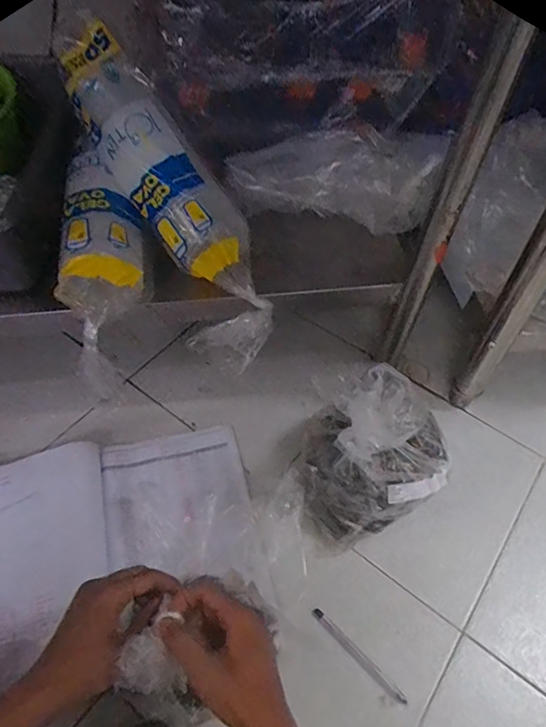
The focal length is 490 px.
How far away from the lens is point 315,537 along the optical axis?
674 millimetres

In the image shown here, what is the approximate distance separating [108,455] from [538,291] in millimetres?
607

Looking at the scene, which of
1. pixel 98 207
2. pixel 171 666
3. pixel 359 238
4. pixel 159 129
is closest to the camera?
pixel 171 666

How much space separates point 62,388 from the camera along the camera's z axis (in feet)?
2.456

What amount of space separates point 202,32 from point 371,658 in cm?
78.7

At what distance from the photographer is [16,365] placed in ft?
2.264

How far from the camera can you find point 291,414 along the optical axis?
0.824 meters

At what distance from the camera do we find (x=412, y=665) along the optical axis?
0.592m

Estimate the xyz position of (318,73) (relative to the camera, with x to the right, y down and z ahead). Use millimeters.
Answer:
(59, -380, 648)

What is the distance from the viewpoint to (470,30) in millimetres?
611

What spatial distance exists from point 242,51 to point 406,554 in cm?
69.2

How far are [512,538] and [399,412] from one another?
300 mm

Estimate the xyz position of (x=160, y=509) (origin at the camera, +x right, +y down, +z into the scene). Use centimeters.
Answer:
(-14.4, 18.8, 63.4)

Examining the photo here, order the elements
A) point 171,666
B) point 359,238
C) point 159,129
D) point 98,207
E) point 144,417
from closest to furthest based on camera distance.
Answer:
1. point 171,666
2. point 98,207
3. point 159,129
4. point 359,238
5. point 144,417

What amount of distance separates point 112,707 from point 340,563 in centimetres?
30.8

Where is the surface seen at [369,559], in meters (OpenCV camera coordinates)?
(0.128, 0.259, 0.654)

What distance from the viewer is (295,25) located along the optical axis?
1.924ft

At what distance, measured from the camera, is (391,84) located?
2.232 feet

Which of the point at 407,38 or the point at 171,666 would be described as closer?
the point at 171,666

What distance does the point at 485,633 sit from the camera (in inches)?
24.08

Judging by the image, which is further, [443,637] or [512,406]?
[512,406]

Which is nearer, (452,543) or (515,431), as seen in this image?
(452,543)

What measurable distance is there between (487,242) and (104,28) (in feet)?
1.899
